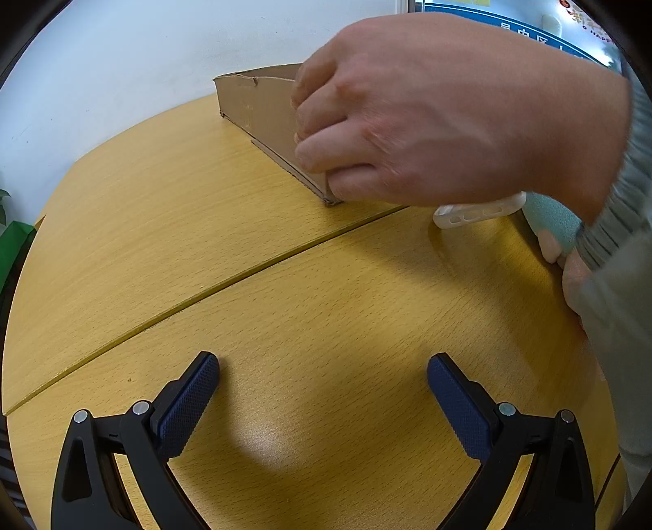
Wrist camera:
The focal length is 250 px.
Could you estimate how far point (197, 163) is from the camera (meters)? 0.257 meters
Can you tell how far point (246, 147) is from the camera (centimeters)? 27.5 centimeters
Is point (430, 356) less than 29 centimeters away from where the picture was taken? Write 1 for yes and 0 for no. 1
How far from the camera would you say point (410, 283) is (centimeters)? 14.8 centimeters
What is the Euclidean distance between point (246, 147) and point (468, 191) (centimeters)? 27.0 centimeters
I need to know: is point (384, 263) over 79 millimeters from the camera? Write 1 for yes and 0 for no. 1
